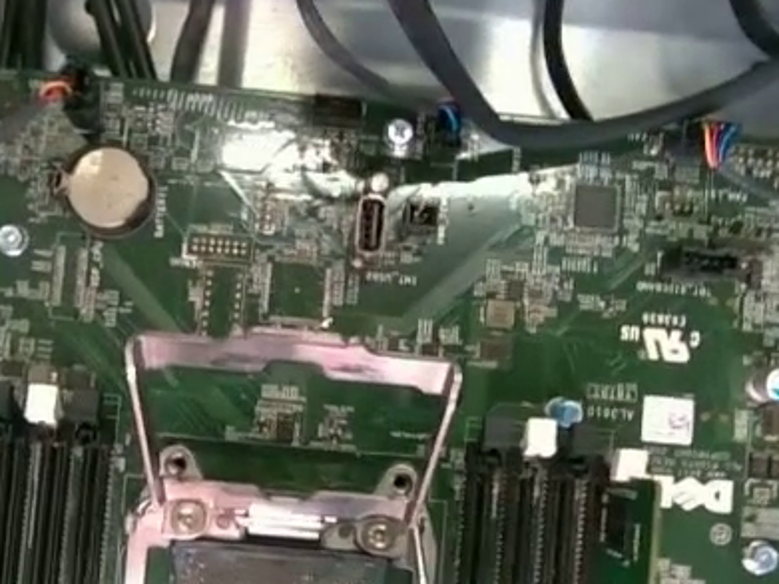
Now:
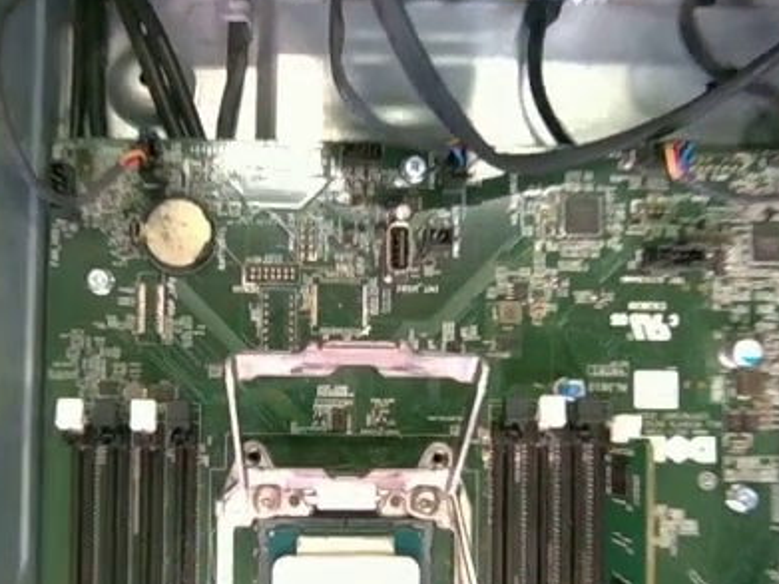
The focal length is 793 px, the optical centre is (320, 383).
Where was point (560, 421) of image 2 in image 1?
[550, 450]
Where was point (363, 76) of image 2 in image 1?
[348, 22]
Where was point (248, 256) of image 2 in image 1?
[191, 223]
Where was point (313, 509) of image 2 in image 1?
[244, 532]
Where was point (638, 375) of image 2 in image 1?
[648, 401]
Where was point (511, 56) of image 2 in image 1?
[525, 13]
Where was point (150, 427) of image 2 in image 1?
[50, 419]
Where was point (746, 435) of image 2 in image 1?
[771, 483]
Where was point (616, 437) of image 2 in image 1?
[617, 475]
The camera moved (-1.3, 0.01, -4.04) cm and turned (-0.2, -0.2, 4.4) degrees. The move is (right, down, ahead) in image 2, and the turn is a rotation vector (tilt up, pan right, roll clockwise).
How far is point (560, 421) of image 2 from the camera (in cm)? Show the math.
Same point in image 1: (550, 450)
Lens distortion: small
Without the rotation = (550, 450) rotated by (0.2, 0.2, -4.4) degrees = (557, 429)
Parallax in y = 429 − 421 = 8 px, too small to triangulate
Depth ≈ 22.2 cm
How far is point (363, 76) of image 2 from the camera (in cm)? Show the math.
Same point in image 1: (348, 22)
Lens distortion: small
Without the rotation = (348, 22) rotated by (0.2, 0.2, -4.4) degrees = (323, 17)
Parallax in y = 17 − 76 = -59 px
Pixels from centre = 17 − 383 = -366 px
Depth = (focal length × move down − pixels from centre × move ahead) ÷ parallax = (793 × 0.01 − (-366) × (-4.04)) ÷ (-59) = (7.93 − 1478.64) ÷ (-59) = -1470.71 ÷ (-59) = 24.9 cm
